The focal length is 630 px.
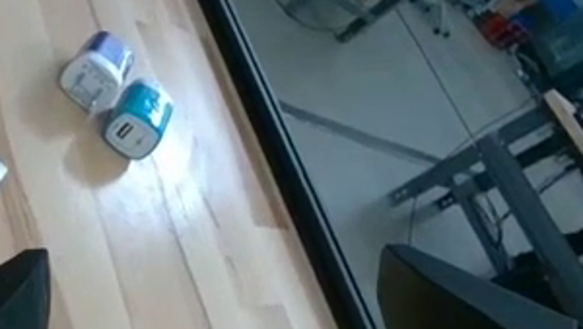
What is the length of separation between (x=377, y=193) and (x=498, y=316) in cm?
302.7

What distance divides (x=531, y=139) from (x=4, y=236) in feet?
10.616

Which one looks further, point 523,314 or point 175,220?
point 175,220

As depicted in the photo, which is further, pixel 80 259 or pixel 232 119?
pixel 232 119

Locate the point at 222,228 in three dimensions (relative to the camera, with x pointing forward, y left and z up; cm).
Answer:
(38.9, 4.4, -4.0)

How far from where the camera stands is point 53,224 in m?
0.281

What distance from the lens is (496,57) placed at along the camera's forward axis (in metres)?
5.277

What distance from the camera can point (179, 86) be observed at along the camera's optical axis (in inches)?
17.33

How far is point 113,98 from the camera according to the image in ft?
1.112

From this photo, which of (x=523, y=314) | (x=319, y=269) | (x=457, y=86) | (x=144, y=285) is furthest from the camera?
(x=457, y=86)

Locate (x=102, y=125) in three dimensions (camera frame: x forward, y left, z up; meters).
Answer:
(0.348, 0.108, 0.022)

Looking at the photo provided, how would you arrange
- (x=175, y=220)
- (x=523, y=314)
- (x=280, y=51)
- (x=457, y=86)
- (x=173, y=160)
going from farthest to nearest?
(x=457, y=86) → (x=280, y=51) → (x=173, y=160) → (x=175, y=220) → (x=523, y=314)

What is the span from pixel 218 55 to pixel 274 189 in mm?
125

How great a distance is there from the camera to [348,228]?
2.640 metres

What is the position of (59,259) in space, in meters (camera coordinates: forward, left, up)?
(0.273, 0.105, -0.043)

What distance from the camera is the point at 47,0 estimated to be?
36.8 centimetres

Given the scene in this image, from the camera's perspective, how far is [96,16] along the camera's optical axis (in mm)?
403

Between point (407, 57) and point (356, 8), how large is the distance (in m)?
1.080

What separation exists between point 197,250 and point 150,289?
0.052 m

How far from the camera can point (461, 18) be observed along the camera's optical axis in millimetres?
5277

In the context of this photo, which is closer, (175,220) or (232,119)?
(175,220)

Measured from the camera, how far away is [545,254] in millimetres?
2631

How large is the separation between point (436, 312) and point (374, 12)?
3.880 metres
